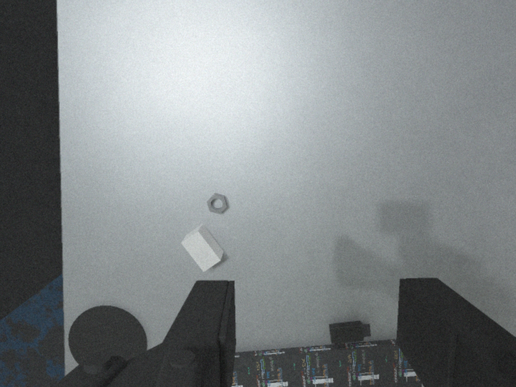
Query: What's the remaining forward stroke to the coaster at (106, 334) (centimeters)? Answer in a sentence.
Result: The along-axis distance from the fingertips to the coaster at (106, 334) works out to 31.1 centimeters.
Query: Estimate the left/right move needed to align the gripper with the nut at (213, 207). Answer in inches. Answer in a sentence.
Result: Laterally, the nut at (213, 207) lies away from the gripper tips by 2.6 inches to the left.
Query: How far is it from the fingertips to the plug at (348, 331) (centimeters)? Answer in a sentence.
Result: From the fingertips, the distance to the plug at (348, 331) comes to 35.8 centimeters.
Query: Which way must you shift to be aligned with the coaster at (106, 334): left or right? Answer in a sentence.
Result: The coaster at (106, 334) lies to the gripper's left.
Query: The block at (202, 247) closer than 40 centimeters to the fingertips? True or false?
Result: True.
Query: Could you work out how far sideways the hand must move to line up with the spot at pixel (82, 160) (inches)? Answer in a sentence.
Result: The horizontal offset in the image from the tool tip to the spot at pixel (82, 160) is 8.2 inches to the left.
